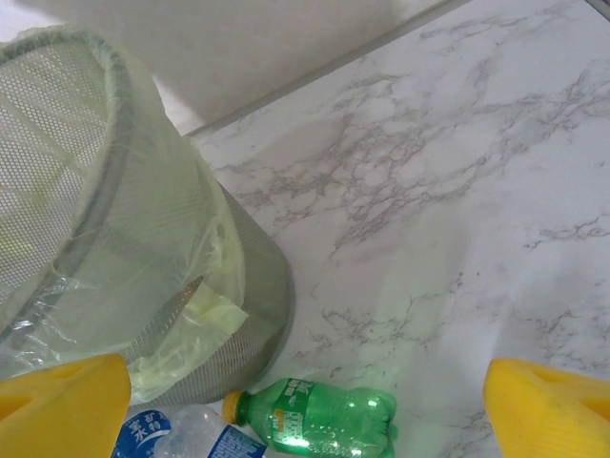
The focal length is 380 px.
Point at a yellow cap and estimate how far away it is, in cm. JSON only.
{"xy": [230, 405], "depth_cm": 35.1}
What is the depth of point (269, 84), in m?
0.58
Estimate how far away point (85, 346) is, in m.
0.16
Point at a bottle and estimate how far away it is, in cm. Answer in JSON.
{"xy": [303, 419], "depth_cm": 31.0}
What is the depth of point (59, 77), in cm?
28.5
